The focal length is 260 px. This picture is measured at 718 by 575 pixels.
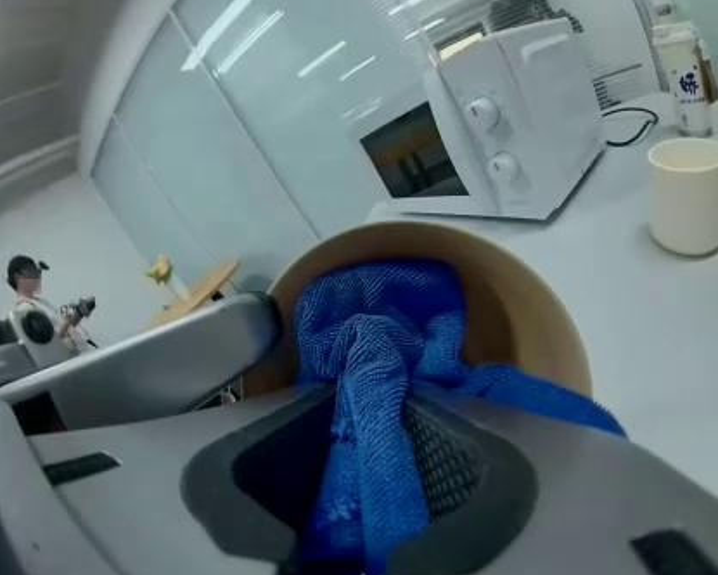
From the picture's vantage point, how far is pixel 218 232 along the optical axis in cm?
187.3

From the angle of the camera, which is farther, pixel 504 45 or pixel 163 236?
pixel 163 236

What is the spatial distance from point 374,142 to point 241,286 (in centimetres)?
200.1

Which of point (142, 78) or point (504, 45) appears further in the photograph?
point (142, 78)

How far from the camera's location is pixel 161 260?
129.0 centimetres

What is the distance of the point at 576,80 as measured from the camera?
26.0 cm

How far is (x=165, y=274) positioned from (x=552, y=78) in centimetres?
172.1

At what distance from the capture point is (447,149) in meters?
0.332

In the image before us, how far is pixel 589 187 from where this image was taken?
0.311 metres

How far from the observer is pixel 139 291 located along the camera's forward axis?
2.232m

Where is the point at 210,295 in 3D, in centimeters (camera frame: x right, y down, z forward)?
(-79.3, 5.6, 130.5)

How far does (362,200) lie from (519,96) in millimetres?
1273

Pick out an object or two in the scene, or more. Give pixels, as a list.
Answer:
- cloth (364, 326)
- bowl (535, 303)

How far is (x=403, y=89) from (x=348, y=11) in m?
1.098

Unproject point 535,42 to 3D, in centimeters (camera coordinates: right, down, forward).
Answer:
(23.3, -31.2, 21.2)

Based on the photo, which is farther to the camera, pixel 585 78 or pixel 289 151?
pixel 289 151

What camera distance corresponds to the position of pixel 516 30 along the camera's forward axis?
0.653ft

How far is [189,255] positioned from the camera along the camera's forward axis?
2.116 meters
